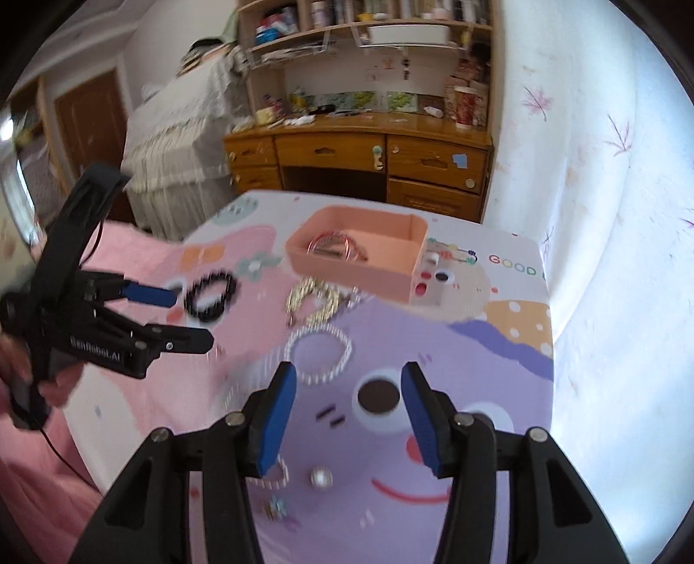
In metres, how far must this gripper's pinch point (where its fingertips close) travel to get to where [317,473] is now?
0.132

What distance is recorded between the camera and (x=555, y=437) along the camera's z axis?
0.175 m

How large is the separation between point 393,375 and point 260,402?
192 mm

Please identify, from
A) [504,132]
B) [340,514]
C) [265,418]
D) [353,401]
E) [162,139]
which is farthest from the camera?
[162,139]

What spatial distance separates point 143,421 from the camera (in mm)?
224

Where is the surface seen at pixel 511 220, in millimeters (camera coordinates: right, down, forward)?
(330, -160, 450)

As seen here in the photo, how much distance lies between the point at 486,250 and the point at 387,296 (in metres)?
0.198

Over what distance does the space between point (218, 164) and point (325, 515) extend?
152.1 centimetres

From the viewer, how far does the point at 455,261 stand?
0.367m

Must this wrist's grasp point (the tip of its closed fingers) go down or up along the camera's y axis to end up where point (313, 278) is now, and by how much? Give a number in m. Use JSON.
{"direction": "up", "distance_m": 0.063}

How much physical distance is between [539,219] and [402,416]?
433mm

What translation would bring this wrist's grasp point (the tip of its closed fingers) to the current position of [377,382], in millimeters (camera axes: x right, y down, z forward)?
(28, 46, 125)

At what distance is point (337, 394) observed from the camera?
9.77 inches

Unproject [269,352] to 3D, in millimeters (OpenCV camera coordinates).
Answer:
(-89, 61, 286)

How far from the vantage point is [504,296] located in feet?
1.029

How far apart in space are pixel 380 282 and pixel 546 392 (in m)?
0.235

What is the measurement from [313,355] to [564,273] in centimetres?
33.3

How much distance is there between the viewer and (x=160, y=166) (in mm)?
1215

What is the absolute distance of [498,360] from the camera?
0.832 feet

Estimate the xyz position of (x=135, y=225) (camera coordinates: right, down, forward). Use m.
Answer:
(-2.191, -0.751, 2.004)

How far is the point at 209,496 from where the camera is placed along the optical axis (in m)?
0.044

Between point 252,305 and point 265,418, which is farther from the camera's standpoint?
point 252,305

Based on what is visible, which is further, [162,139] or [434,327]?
[162,139]

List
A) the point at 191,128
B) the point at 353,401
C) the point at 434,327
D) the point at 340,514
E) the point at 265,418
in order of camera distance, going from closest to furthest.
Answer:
the point at 265,418
the point at 340,514
the point at 353,401
the point at 434,327
the point at 191,128

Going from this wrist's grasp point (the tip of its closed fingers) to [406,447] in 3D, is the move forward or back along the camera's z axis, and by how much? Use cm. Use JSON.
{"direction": "forward", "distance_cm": 7.7}

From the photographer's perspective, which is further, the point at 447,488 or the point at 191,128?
the point at 191,128

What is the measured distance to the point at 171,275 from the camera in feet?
1.334
